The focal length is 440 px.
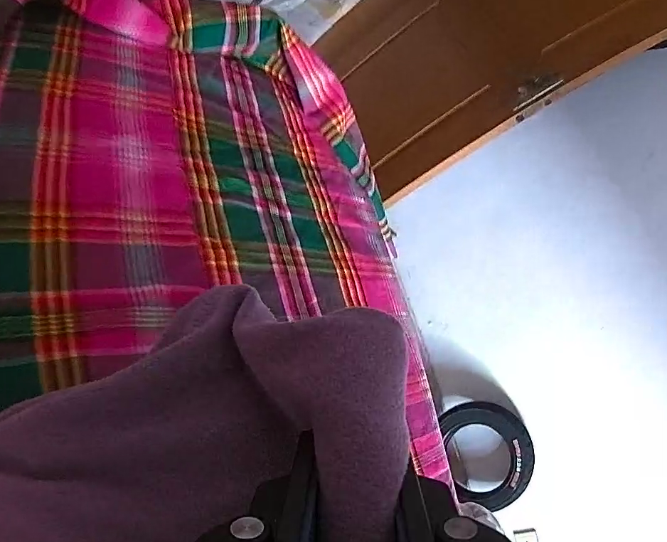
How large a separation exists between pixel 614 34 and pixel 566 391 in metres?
1.090

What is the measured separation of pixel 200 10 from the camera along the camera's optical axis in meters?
0.381

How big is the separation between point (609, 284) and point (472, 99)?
2.260 ft

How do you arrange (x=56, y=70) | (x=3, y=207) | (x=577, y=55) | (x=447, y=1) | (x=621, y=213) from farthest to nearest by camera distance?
(x=447, y=1), (x=621, y=213), (x=577, y=55), (x=56, y=70), (x=3, y=207)

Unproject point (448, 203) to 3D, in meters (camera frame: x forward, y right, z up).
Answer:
(1.526, 0.411, 0.252)

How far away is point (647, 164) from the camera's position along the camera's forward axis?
1.034 m

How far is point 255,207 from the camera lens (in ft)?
1.230

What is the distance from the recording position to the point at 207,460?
0.119 metres

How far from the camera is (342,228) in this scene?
452mm

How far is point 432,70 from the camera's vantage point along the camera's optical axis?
1314 millimetres

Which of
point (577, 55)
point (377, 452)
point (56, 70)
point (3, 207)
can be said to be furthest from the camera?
point (577, 55)

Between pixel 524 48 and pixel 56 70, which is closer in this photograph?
pixel 56 70

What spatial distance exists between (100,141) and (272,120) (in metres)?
0.212

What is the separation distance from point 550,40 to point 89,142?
121.1 centimetres

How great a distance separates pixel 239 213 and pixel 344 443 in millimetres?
287

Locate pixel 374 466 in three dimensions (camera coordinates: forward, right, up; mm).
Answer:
(94, 9, -46)

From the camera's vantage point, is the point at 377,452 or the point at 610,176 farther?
the point at 610,176

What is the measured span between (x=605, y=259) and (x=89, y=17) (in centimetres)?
134.5

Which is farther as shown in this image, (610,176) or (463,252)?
(463,252)

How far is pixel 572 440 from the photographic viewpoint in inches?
46.08

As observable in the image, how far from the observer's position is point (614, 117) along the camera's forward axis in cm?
109.9

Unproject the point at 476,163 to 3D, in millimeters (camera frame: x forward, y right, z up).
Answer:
(1441, 492, 388)

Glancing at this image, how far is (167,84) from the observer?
0.366 metres
